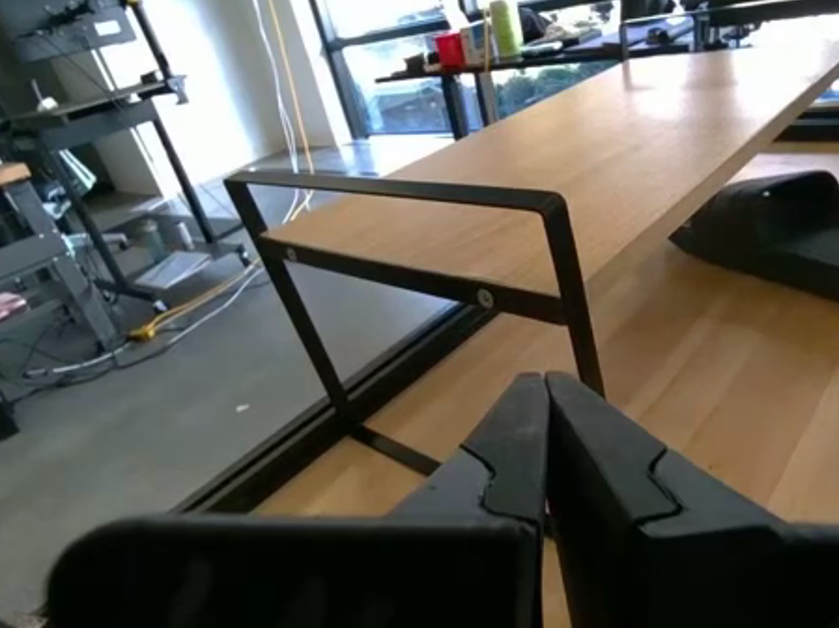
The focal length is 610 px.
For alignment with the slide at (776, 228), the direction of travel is right.
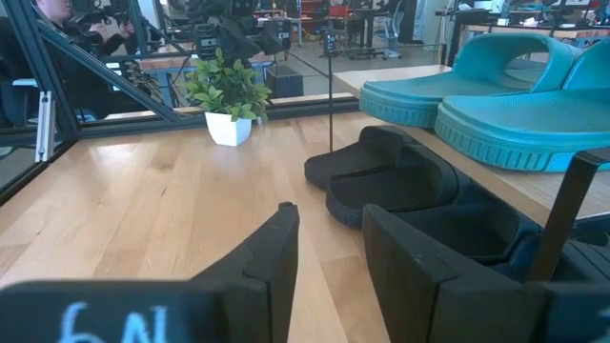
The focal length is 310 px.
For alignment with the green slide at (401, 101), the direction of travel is right.
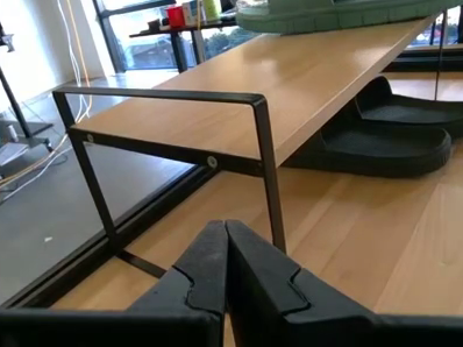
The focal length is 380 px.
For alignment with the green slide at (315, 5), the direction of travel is right.
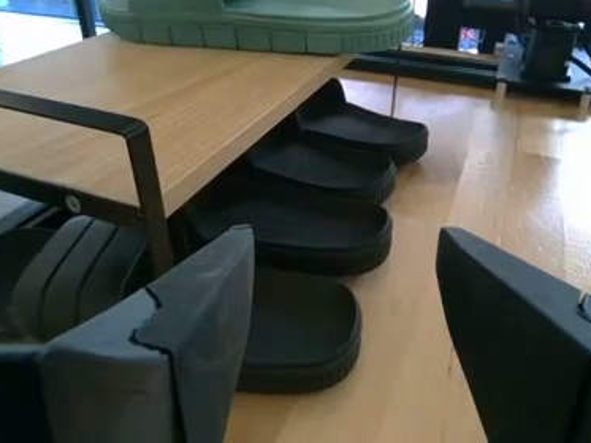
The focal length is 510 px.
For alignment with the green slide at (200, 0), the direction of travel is left.
